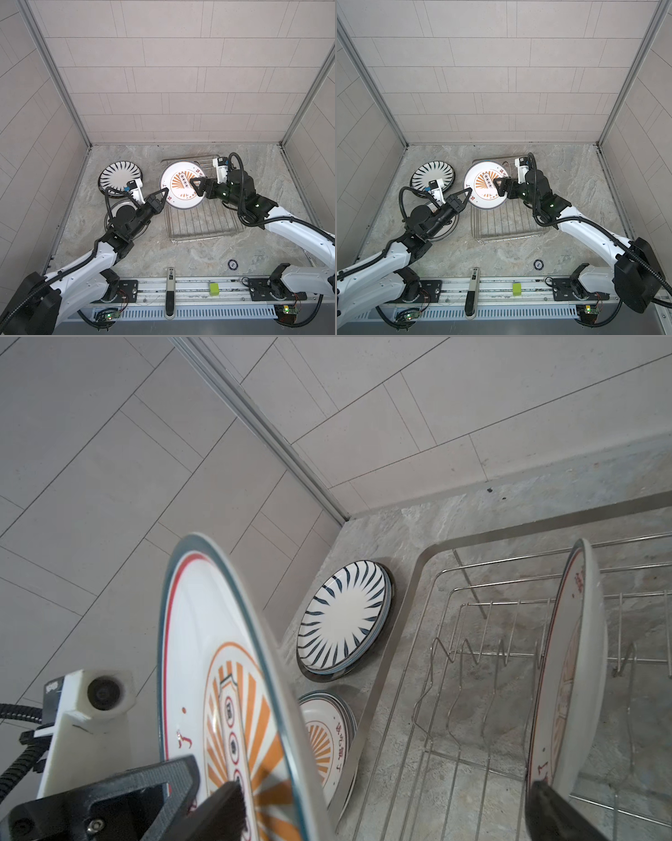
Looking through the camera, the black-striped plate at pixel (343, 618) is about 53.4 centimeters away.
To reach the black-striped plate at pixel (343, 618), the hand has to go left.
